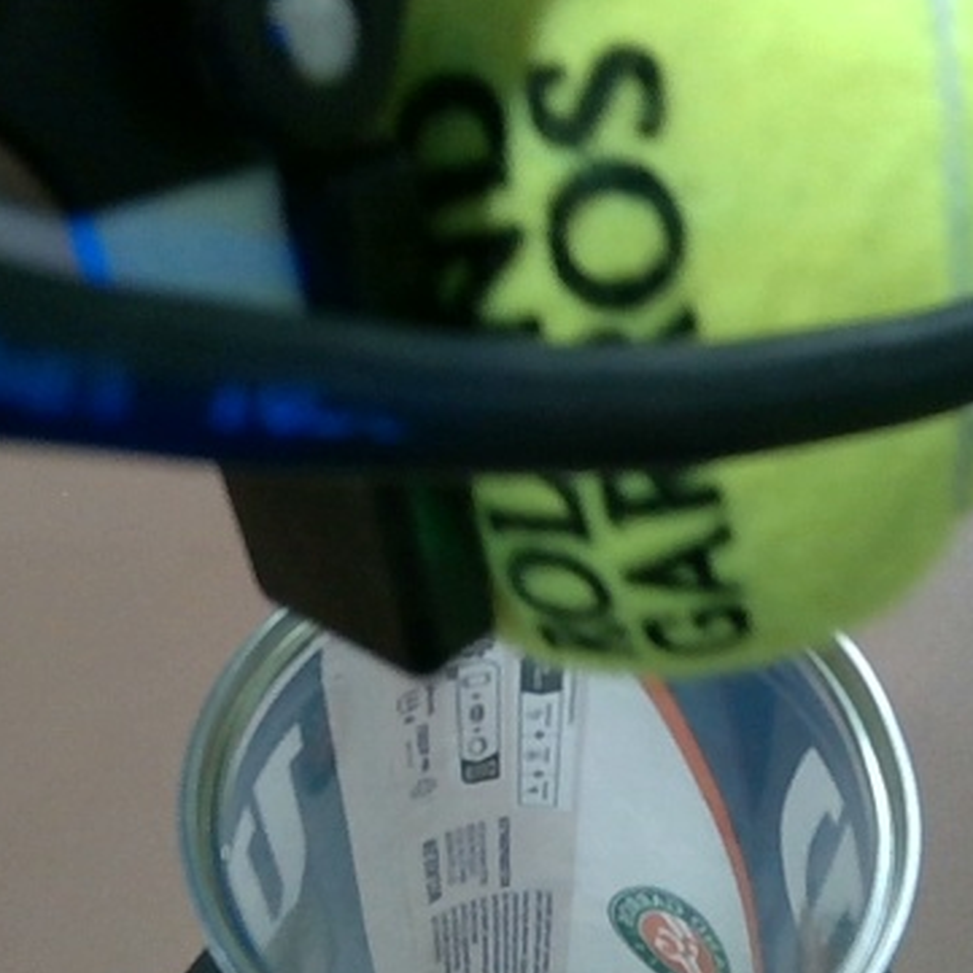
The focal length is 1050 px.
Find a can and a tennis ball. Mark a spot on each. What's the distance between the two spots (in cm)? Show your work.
Can: at (553, 925), depth ≈ 18.2 cm
Tennis ball: at (680, 130), depth ≈ 6.5 cm
Difference in the image plane ≈ 8.9 cm
Depth difference = 18.2 - 6.5 = 11.7 cm
Distance = √(difference in the image plane² + depth difference²) = √(8.9² + 11.7²) = 14.7 cm
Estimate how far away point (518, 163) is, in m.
0.068
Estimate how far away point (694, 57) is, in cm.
6.4
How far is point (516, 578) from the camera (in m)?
0.083
